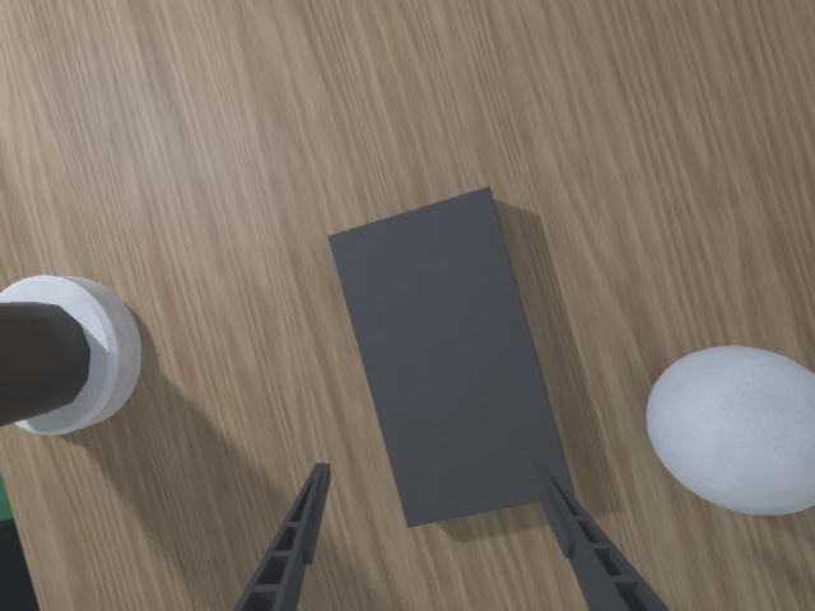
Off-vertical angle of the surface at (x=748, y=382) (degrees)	40
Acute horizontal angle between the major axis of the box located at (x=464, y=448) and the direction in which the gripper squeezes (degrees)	75
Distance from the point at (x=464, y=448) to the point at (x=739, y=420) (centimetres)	10.8
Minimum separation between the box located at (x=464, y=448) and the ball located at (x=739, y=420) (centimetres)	3.7
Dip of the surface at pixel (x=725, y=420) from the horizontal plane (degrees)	37
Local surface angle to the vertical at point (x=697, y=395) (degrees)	27
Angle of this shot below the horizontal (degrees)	82
